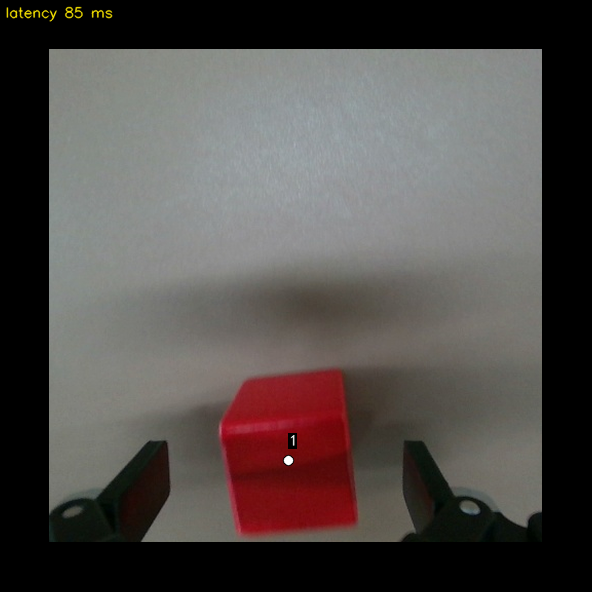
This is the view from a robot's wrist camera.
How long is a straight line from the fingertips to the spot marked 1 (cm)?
I'd put it at 1.3 cm.
